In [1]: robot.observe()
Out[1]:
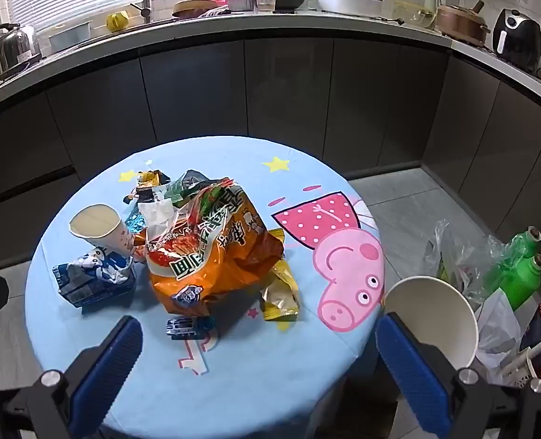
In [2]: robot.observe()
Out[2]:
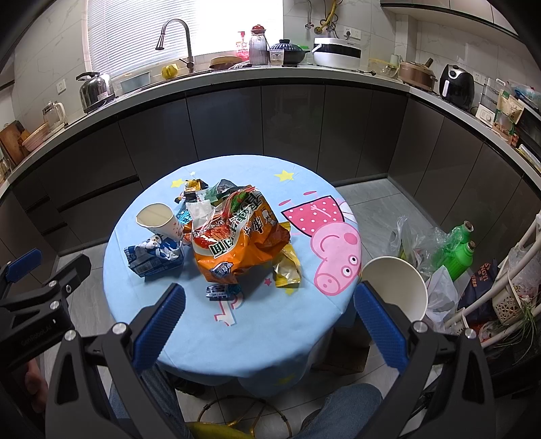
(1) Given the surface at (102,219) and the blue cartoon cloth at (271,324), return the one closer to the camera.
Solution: the blue cartoon cloth at (271,324)
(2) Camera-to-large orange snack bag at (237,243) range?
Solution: 28.9 cm
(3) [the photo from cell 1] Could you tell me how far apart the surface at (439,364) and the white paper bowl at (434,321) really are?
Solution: 53.3 cm
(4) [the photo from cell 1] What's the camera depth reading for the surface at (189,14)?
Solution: 90.4 cm
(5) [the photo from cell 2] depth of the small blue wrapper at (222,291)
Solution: 30.0 cm
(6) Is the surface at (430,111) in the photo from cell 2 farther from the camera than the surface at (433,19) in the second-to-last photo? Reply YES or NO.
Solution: NO
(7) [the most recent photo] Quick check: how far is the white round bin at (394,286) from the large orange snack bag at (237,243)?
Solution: 47.0 cm
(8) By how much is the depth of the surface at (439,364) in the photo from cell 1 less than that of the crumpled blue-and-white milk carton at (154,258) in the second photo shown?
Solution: 24.7 cm
